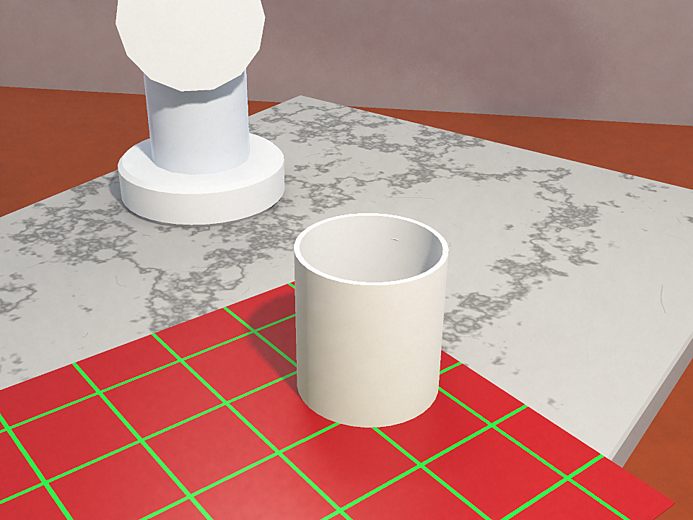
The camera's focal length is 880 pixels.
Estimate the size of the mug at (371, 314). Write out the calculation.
Real size ≈ 12.5 cm
Edge pixels: (371, 213), (371, 427)
Size in pixels = 427 - 213 = 214 px
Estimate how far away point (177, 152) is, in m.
0.710
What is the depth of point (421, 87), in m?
3.684
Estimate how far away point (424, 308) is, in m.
0.467
